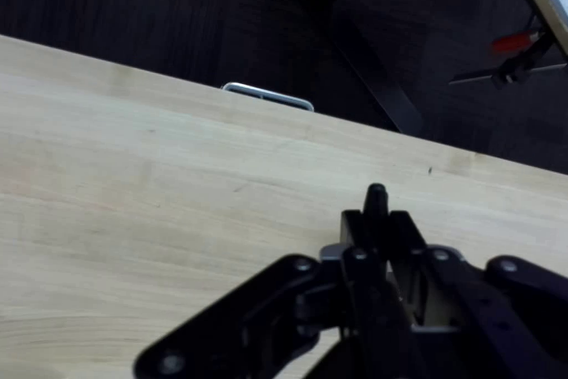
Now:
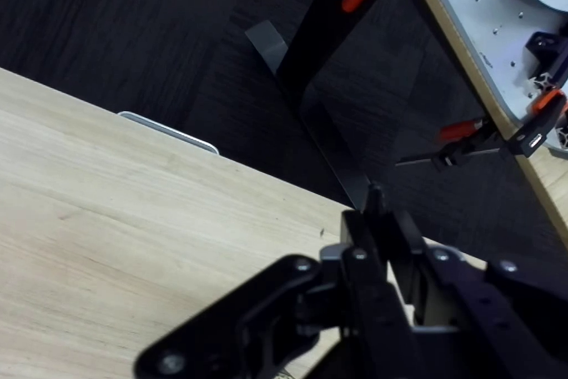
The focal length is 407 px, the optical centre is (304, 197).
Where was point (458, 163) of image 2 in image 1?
[519, 79]
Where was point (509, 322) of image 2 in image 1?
on the gripper
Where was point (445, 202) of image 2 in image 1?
[478, 102]
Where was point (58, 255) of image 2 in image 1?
[238, 219]
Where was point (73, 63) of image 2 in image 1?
[99, 15]
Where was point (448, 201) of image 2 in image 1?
[481, 101]
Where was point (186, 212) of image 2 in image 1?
[325, 170]
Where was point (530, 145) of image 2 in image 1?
out of view
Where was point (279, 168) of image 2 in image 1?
[314, 92]
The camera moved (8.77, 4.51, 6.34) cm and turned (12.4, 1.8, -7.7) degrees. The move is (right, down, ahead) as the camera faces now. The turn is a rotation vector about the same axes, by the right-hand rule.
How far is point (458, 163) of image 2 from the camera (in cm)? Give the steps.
In image 1: (519, 79)
Lens distortion: small
Without the rotation = (519, 79) rotated by (-12.4, -1.8, 7.7) degrees = (504, 198)
Disparity in x = 504 - 458 = 46 px
Pixels from centre = 504 - 304 = 200 px
Depth = (focal length * move right - pixels from centre * move ahead) / disparity = (407 * 8.77 - 200 * 6.34) / 46 = (3569.39 - 1268) / 46 = 2301.39 / 46 = 50.0 cm
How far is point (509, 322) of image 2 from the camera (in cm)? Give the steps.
In image 1: it moves with the camera, so can't triangulate
Depth by eye ~ 9.0 cm
